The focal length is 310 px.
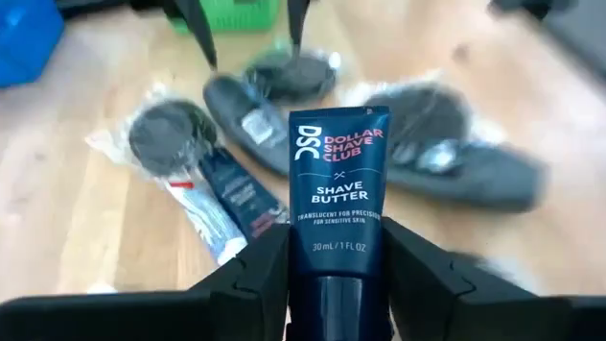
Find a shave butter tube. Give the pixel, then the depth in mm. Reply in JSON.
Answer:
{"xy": [337, 191], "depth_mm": 90}

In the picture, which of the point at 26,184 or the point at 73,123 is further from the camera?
the point at 73,123

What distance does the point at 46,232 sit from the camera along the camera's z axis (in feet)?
0.85

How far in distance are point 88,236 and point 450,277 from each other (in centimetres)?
28.1

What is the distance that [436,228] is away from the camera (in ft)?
0.73

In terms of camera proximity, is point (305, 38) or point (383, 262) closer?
point (383, 262)

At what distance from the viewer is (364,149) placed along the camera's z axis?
0.09 meters

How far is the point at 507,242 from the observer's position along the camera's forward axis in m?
0.21

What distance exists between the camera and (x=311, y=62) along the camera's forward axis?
1.105 feet

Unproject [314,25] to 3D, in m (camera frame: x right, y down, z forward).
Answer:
(0.014, -0.179, 0.385)

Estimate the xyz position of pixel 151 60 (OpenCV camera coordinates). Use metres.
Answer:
(-0.185, -0.134, 0.381)

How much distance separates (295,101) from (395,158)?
0.13m

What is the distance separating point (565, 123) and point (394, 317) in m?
0.28

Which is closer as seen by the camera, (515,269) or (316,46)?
(515,269)

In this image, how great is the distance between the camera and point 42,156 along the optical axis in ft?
1.02

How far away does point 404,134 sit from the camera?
26.2cm

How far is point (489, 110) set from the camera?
278mm

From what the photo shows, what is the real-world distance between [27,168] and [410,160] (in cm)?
35.7
